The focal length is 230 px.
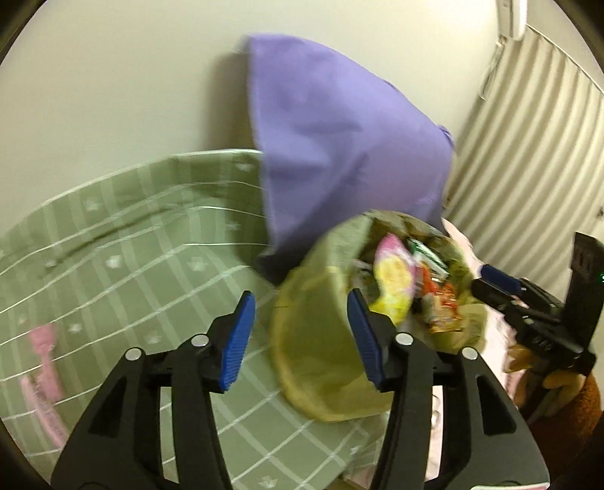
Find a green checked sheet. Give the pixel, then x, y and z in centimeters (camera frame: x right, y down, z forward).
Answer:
(113, 264), at (-21.5, 2.7, 20.6)

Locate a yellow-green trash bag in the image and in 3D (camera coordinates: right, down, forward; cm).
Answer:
(321,358), at (2.2, 11.6, 20.9)

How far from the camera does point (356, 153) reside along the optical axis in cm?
29.9

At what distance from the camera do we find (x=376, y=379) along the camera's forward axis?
0.069 m

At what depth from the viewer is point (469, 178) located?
1.499 m

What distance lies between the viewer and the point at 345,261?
0.222m

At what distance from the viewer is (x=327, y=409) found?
19.4cm

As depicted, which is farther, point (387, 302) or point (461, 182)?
point (461, 182)

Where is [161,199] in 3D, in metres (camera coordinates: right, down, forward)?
(-0.163, -0.049, 0.239)

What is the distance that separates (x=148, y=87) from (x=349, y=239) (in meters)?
0.288

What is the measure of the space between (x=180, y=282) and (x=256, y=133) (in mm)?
191

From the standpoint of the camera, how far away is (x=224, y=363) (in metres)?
0.072

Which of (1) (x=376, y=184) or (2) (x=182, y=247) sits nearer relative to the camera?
(2) (x=182, y=247)

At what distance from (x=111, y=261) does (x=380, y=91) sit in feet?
1.607

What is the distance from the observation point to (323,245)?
23.8 centimetres

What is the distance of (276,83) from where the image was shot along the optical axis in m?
0.232

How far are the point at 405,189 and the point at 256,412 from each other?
52.6cm

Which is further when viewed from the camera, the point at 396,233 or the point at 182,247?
the point at 396,233

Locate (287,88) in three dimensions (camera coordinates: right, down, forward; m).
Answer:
(-0.014, -0.189, 0.243)
